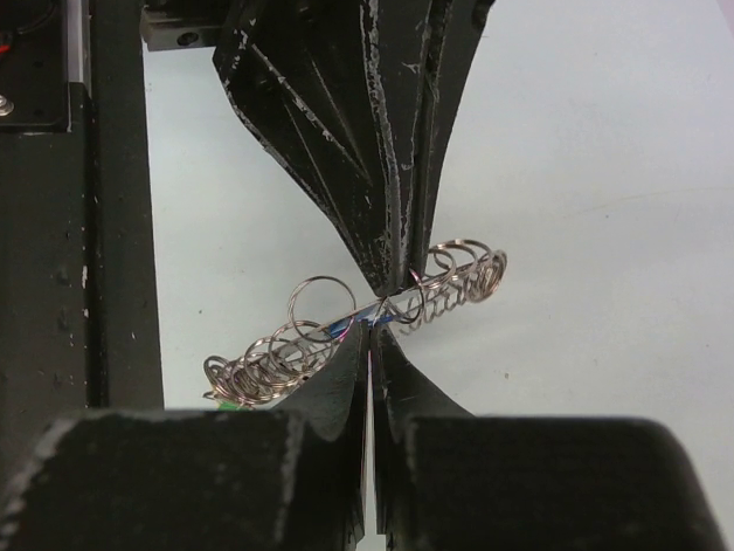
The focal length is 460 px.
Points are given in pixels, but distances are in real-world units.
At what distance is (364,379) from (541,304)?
1.078 feet

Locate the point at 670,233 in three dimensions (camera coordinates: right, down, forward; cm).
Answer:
(30.6, -4.3, 45.3)

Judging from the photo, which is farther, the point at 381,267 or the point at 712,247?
the point at 712,247

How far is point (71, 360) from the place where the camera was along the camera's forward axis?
0.285 m

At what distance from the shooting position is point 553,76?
18.83 inches

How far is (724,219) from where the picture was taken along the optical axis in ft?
1.575

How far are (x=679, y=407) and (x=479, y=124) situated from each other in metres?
0.312

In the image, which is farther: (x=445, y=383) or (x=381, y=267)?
(x=445, y=383)

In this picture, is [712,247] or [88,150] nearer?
[88,150]

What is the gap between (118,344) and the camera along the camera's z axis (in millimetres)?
302

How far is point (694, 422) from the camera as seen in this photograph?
0.392m

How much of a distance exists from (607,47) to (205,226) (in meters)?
0.488

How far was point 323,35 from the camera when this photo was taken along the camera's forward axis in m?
0.113

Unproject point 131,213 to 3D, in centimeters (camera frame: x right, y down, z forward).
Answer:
(-17.1, -4.5, 33.3)

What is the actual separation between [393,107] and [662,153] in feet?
1.631

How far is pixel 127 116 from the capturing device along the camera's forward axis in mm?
352

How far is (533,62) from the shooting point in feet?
1.563
